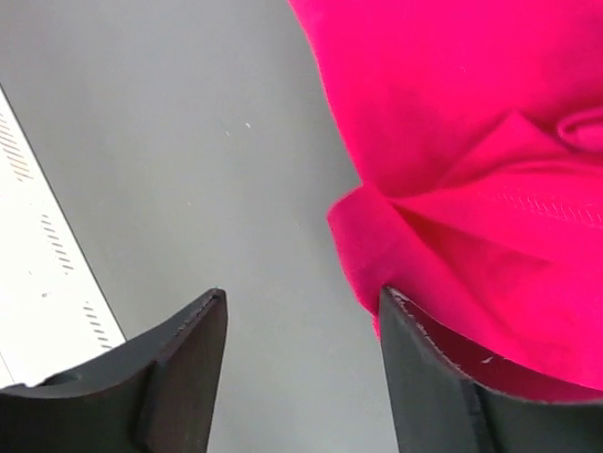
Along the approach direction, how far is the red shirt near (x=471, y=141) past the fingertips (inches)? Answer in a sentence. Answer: That'd be 1.8 inches.
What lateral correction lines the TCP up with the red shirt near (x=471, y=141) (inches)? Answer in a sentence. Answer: It comes to 2.4 inches to the right.
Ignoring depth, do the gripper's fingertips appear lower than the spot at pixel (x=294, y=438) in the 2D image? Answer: No.
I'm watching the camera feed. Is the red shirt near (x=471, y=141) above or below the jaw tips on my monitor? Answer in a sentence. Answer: The red shirt near (x=471, y=141) appears above the jaw tips in the picture.
